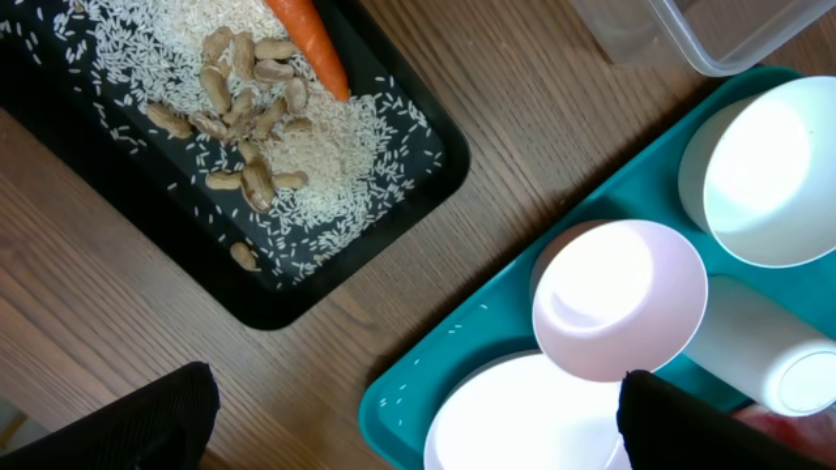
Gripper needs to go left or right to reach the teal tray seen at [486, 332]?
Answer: right
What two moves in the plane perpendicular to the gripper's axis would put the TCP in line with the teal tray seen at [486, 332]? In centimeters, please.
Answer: right by 5.3cm, then down by 14.3cm
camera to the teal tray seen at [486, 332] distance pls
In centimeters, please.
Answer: 33.5cm
